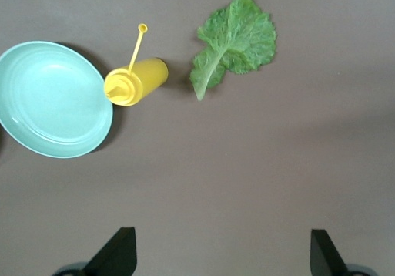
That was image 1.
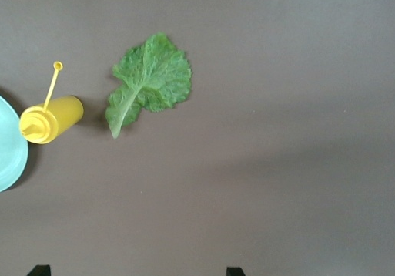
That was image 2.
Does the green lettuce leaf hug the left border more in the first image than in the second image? no
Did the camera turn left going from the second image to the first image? yes
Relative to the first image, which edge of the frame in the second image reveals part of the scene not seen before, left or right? right
